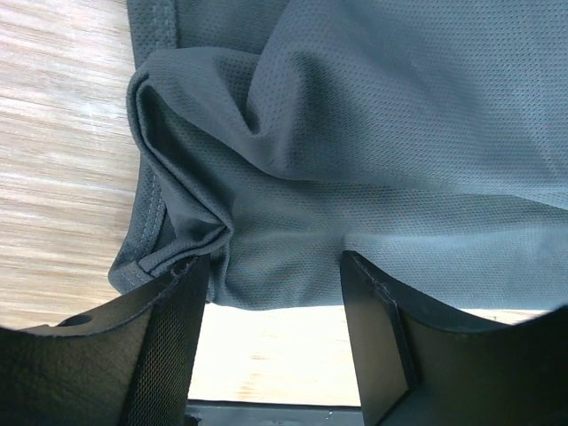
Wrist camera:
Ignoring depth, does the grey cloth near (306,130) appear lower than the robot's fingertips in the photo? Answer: no
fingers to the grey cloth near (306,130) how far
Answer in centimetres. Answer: 6.4 centimeters
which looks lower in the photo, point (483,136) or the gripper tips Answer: the gripper tips
